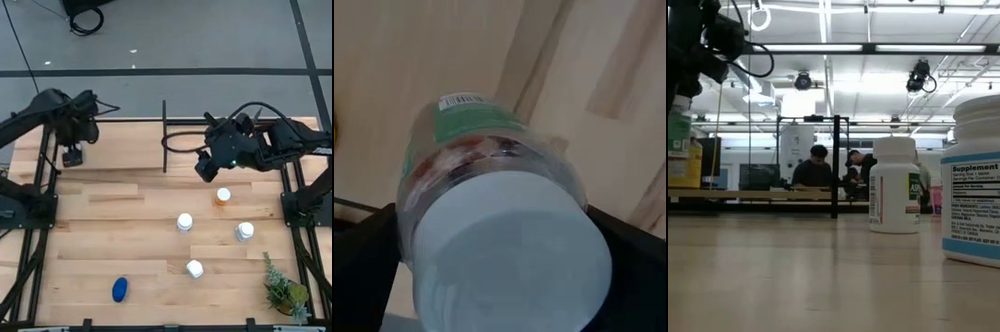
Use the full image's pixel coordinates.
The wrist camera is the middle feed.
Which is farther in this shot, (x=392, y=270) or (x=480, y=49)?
(x=480, y=49)

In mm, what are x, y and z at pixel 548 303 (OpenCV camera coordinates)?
(13, 36, 80)

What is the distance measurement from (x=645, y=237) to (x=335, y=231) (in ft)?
0.988

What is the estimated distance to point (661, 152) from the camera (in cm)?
29.7

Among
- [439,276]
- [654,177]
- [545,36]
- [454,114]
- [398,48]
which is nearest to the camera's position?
[439,276]

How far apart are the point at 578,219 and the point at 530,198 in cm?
1.3

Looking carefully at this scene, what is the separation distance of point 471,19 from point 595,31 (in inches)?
4.27

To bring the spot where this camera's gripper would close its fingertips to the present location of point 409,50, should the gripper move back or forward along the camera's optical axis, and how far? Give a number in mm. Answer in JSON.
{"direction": "forward", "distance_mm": 93}

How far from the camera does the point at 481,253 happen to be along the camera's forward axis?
72 mm

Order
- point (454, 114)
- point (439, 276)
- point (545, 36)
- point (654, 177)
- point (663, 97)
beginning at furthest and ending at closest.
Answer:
point (654, 177) > point (663, 97) > point (545, 36) > point (454, 114) > point (439, 276)

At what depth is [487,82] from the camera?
217 millimetres

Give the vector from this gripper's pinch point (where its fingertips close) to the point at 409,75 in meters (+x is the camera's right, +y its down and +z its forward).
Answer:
(-0.063, -0.085, 0.100)

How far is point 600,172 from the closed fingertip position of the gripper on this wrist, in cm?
21.7

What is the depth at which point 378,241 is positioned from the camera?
0.076 m

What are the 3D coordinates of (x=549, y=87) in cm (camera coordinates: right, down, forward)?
(4.2, -6.8, 26.6)

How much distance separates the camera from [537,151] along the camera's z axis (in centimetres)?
9.9

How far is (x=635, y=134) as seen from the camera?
289 mm

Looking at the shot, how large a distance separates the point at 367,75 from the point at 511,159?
0.546ft

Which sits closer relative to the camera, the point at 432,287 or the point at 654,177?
the point at 432,287

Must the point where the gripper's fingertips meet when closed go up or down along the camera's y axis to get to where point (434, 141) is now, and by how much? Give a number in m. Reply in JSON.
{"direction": "up", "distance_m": 0.029}

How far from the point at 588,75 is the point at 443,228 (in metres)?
0.230

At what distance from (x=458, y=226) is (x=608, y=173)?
0.260 m

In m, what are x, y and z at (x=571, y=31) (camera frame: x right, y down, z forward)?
(0.057, -0.108, 0.249)

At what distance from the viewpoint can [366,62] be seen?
204mm

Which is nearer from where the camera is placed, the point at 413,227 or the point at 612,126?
the point at 413,227

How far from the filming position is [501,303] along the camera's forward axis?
0.254 ft

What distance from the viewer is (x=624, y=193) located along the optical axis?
0.314 m
